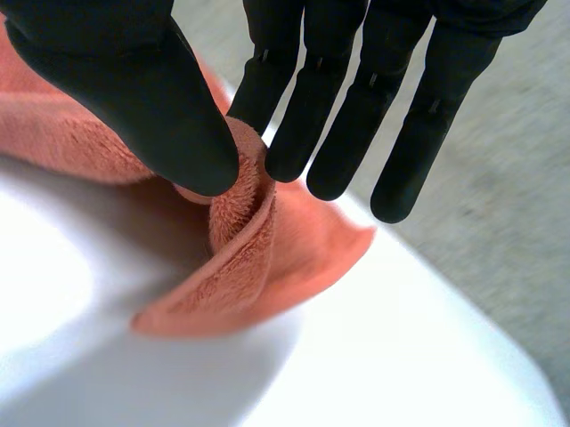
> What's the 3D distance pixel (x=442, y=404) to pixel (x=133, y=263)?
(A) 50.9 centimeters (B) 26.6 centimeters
B
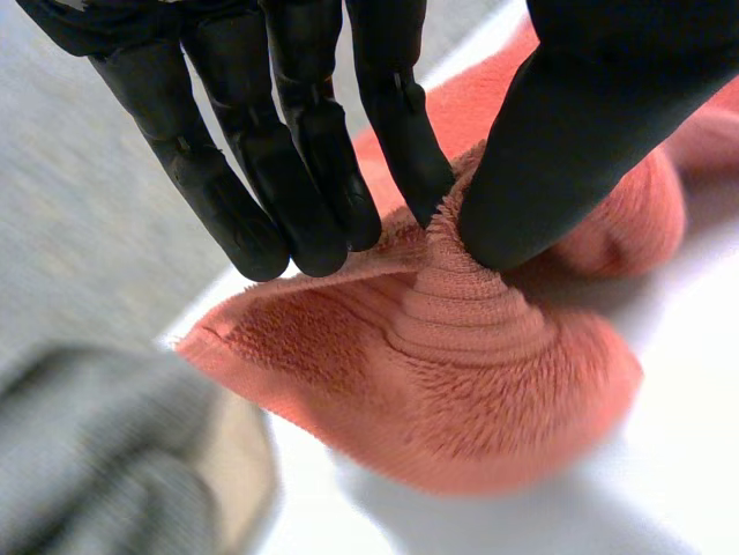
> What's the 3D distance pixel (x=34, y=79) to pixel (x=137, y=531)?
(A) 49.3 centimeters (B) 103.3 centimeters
A
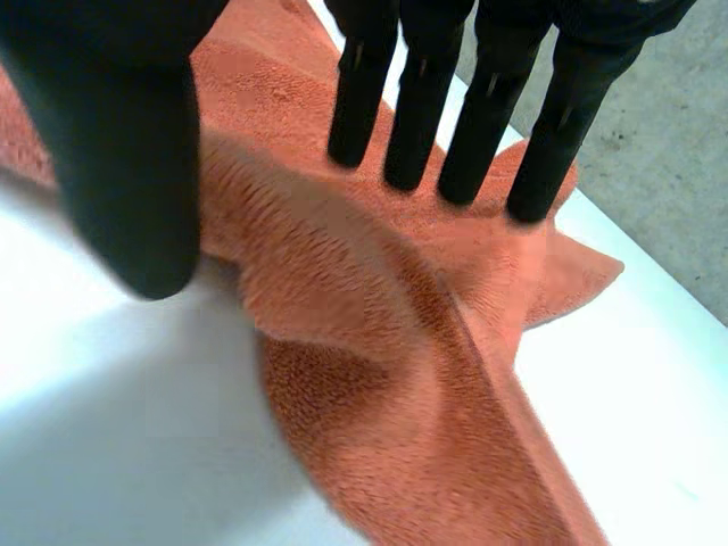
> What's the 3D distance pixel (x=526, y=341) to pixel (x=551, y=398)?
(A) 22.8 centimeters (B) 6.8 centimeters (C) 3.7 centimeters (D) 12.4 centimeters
C
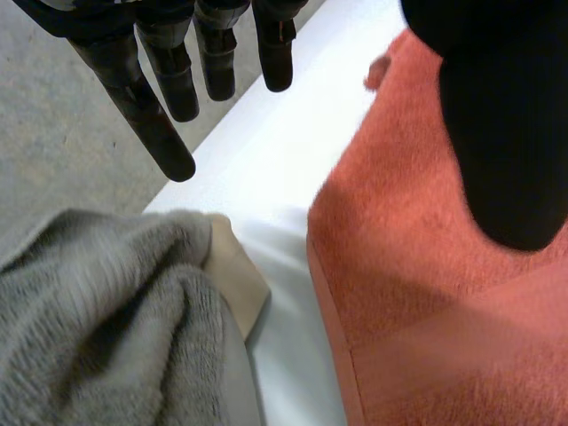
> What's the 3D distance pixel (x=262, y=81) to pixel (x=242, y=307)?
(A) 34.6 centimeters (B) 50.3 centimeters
B
